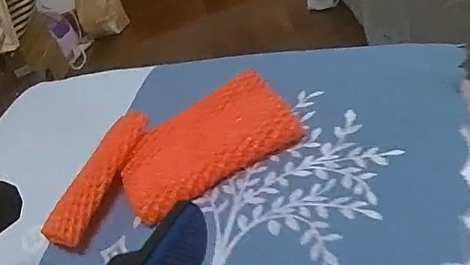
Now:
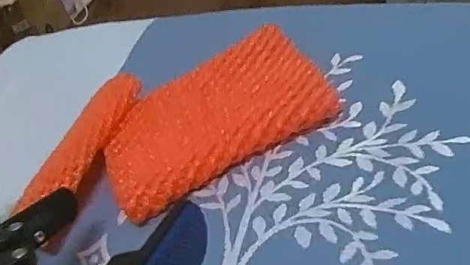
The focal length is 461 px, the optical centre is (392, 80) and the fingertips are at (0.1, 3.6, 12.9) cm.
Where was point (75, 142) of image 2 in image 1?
[97, 165]
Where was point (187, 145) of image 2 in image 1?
[186, 165]
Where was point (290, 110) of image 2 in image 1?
[264, 135]
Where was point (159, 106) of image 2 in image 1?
[163, 137]
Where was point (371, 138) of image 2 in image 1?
[327, 154]
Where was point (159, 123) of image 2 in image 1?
[163, 149]
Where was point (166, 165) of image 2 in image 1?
[171, 180]
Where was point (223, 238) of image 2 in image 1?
[215, 232]
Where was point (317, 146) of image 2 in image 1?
[286, 162]
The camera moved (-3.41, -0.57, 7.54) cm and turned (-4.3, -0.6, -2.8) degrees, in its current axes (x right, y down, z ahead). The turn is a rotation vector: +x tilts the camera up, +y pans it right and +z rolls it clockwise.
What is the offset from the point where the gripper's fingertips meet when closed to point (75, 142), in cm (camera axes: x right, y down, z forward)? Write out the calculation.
Same point in image 1: (97, 165)
Lens distortion: too large to triangulate
Estimated depth: about 24.1 cm
Right of the camera: about -20.3 cm
Down from the camera: about 4.0 cm
From the fingertips = (right, down, depth) - fingertips = (-20.3, 4.0, 24.1) - (0.1, 3.6, 12.9) = (-20.4, 0.4, 11.2) cm
Between the fingers? no
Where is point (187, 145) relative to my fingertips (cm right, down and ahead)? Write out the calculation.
Same point in image 1: (186, 165)
Lens distortion: too large to triangulate
Estimated depth: about 24.3 cm
Right of the camera: about -11.7 cm
Down from the camera: about 3.7 cm
From the fingertips = (right, down, depth) - fingertips = (-11.7, 3.7, 24.3) - (0.1, 3.6, 12.9) = (-11.8, 0.1, 11.4) cm
Between the fingers? no
